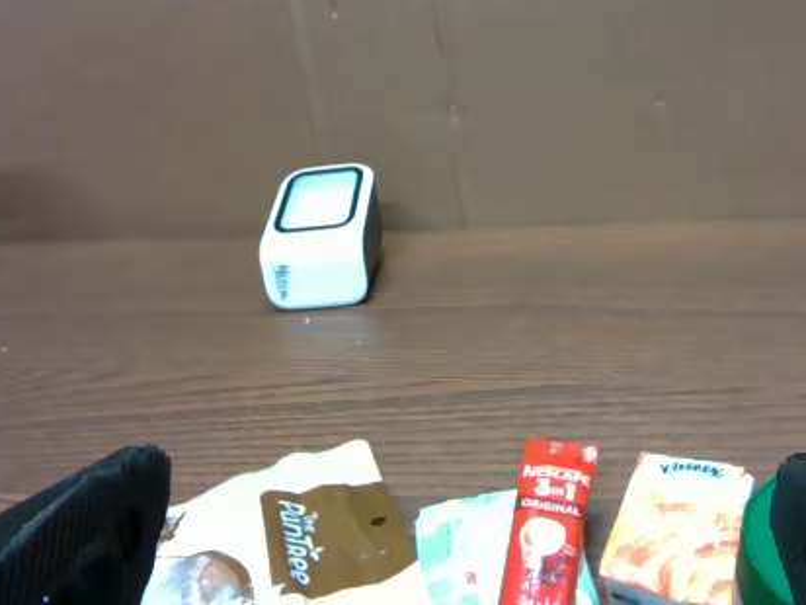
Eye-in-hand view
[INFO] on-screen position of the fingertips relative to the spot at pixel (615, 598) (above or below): above
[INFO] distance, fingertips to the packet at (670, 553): 205 mm
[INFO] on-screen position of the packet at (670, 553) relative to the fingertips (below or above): below
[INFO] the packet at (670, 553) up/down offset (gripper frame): down 150 mm
